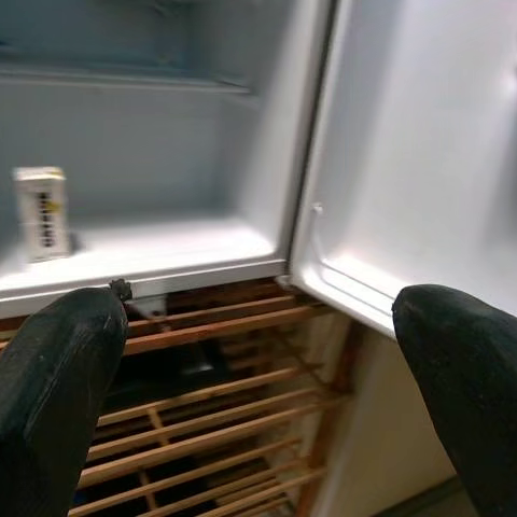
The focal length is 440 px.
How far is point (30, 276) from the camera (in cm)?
44.7
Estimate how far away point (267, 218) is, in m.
0.56
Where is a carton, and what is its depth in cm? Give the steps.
Position in the image: (42, 211)
Edge pixels: (37, 167), (52, 258)
Apparent span = √((52 − 37)² + (258 − 167)²) = 92 px
True span ≈ 9.9 cm
Depth = focal length × true span / apparent span = 440 × 9.9 / 92 = 47.3 cm
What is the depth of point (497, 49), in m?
0.31
